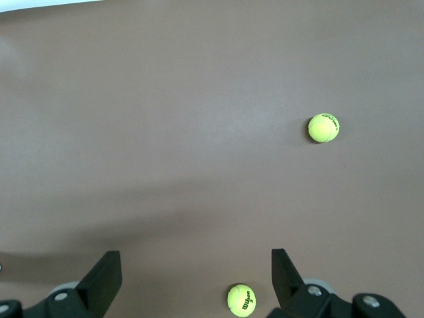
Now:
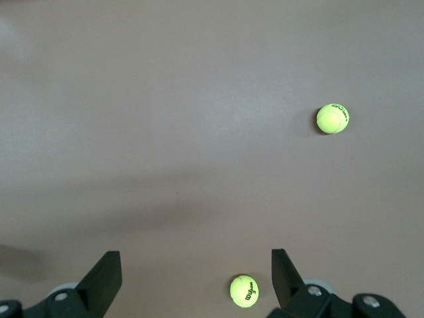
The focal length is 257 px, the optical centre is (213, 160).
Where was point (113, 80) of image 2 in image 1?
[110, 94]
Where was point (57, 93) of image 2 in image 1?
[56, 107]
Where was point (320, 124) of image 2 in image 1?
[311, 134]
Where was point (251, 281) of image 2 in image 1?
[248, 290]
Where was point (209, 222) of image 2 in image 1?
[205, 232]
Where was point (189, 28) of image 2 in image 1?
[183, 44]
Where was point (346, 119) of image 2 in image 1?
[337, 128]
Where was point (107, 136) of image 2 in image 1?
[105, 148]
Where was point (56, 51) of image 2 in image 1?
[55, 68]
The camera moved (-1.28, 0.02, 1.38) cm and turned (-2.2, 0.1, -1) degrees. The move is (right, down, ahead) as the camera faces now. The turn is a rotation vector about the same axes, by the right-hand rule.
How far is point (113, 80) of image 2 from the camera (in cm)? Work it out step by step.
Match in image 1: (110, 94)
Lens distortion: small
Corrected for the turn = (110, 94) rotated by (2.2, -0.1, 1) degrees = (110, 81)
Shift in x = 110 - 113 = -3 px, too small to triangulate
Depth ≈ 58.9 cm
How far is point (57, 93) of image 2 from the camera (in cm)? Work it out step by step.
Match in image 1: (56, 107)
Lens distortion: small
Corrected for the turn = (56, 107) rotated by (2.2, -0.1, 1) degrees = (55, 94)
Shift in x = 55 - 57 = -2 px, too small to triangulate
Depth ≈ 58.9 cm
